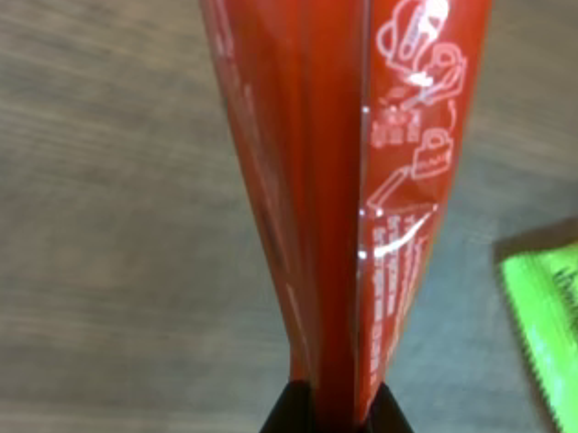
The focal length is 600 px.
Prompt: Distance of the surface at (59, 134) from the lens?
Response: 13.4 cm

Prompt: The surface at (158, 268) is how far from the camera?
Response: 14.3 cm

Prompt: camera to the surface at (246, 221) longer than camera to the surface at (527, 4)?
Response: no

